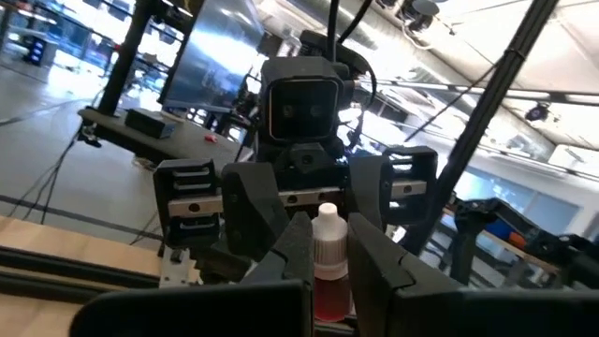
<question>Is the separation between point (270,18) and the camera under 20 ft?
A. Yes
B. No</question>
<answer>A</answer>
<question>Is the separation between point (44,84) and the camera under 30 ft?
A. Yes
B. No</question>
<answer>A</answer>
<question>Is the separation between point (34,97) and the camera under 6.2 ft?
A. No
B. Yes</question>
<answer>A</answer>
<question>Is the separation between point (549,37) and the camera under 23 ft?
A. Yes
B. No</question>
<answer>A</answer>
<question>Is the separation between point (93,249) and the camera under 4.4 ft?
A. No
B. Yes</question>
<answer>B</answer>
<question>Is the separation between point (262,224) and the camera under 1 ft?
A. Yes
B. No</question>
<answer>A</answer>
